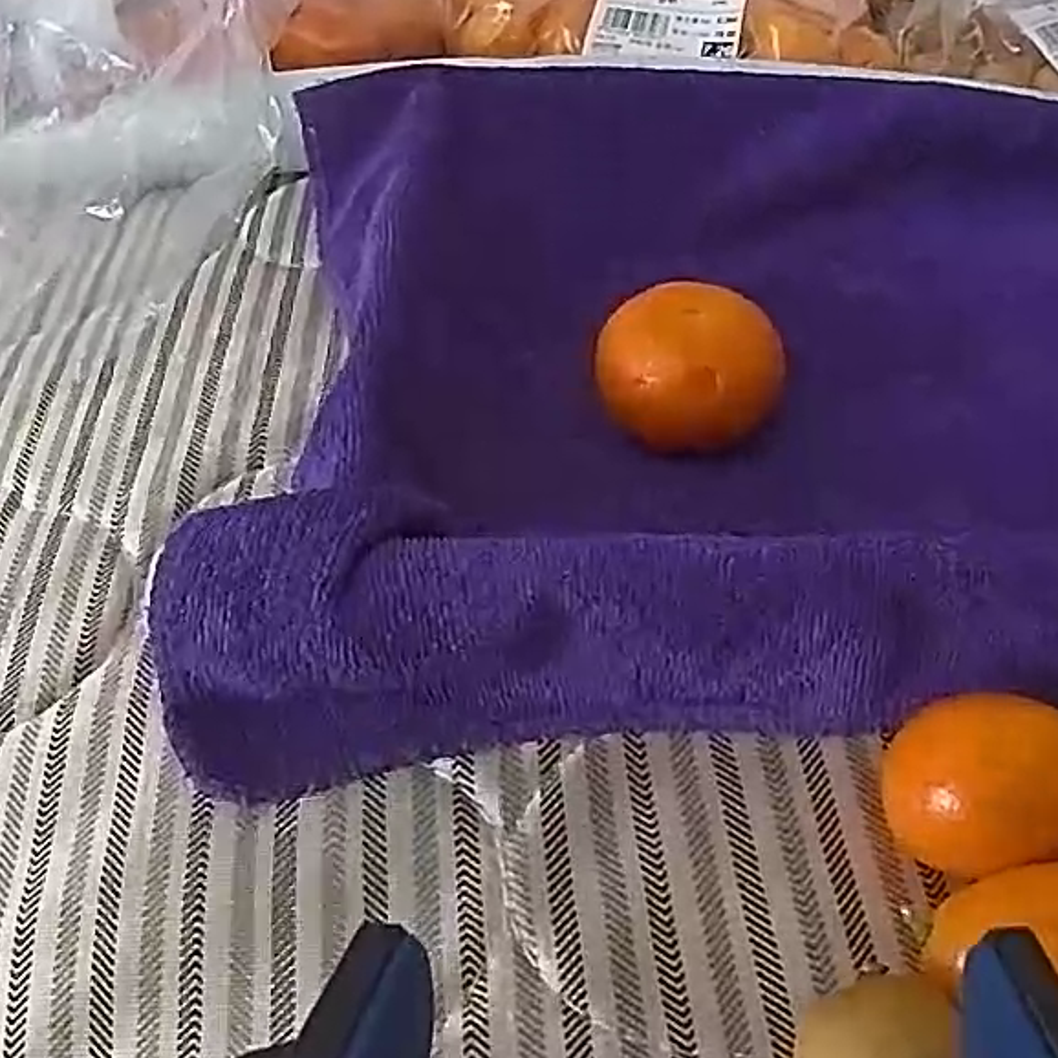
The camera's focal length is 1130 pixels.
### If the small orange at (689, 363) were slid straight toward the large orange at (983, 784), would it move right or left across the image? Return JSON.
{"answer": "right"}

### Which of the two gets the smaller horizontal pixel coordinate, the small orange at (689, 363) or the large orange at (983, 784)? Return JSON.
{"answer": "the small orange"}

